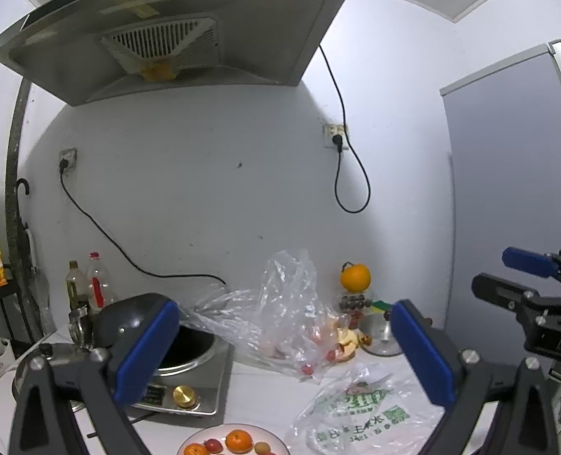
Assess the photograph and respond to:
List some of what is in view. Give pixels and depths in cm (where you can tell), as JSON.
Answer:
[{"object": "grey fridge", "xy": [522, 194]}, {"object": "induction cooker", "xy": [201, 373], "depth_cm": 43.4}, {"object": "white plate", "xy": [284, 450]}, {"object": "flat printed bag", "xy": [351, 415], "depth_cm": 38.4}, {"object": "clear plastic bag", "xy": [280, 315]}]

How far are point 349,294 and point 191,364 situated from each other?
1.751 ft

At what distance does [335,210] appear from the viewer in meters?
0.869

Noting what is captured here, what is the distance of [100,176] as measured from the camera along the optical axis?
731mm

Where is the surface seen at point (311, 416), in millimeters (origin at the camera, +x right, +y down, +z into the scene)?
(57, 348, 372)

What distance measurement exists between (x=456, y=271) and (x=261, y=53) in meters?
0.947

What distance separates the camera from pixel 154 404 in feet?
1.108

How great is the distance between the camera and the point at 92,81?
23.51 inches

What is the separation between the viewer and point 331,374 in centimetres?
53.6

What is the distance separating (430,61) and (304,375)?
142.4 cm

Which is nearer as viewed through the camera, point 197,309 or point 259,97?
point 197,309

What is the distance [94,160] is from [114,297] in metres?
0.496

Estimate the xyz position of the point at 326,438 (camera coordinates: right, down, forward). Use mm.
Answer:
(80, 372, 329)

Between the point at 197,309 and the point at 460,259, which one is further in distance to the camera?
the point at 460,259

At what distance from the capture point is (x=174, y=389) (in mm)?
380

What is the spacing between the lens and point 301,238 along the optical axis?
33.70 inches

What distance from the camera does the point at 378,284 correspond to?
91.4 cm

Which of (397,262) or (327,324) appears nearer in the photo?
(327,324)
